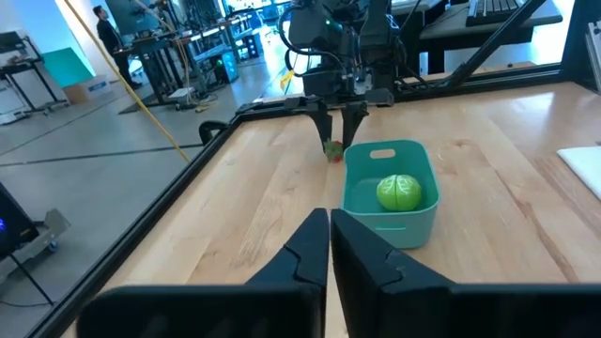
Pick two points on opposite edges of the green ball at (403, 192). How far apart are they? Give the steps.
Actual span ≈ 5.0 cm
Edge pixels: (377, 192), (421, 192)
Apparent span = 421 − 377 = 44 px
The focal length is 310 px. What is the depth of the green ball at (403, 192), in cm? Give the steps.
Depth = focal length × actual span / apparent span = 310 × 5.0 / 44 = 35.2 cm
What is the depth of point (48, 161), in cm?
338.7
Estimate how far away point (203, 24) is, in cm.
433.1
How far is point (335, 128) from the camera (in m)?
0.638
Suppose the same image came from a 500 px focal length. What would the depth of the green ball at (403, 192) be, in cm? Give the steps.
Depth = focal length × actual span / apparent span = 500 × 5.0 / 44 = 56.8 cm
